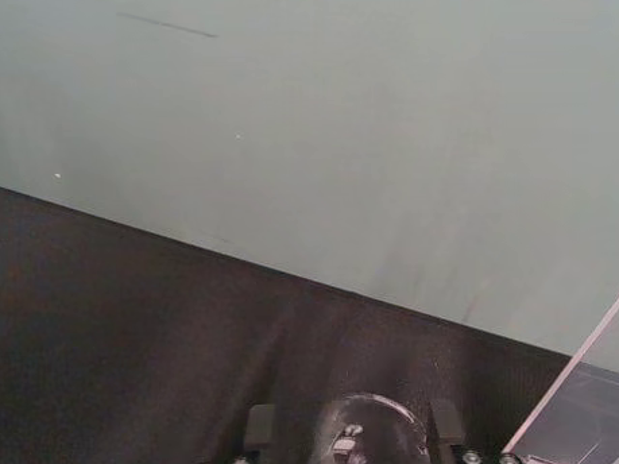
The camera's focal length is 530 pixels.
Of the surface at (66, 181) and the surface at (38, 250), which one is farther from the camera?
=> The surface at (66, 181)
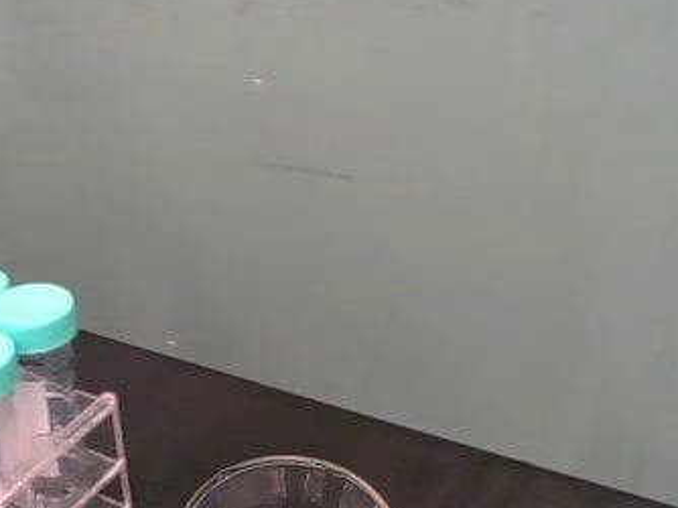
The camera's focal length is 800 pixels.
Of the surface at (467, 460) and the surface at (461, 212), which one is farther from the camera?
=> The surface at (461, 212)
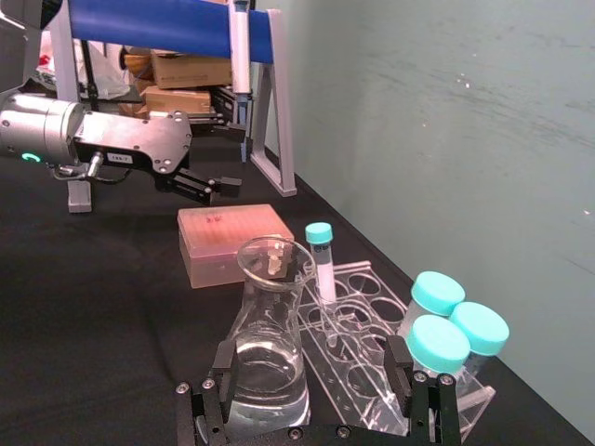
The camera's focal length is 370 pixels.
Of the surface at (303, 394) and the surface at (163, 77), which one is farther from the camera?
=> The surface at (163, 77)
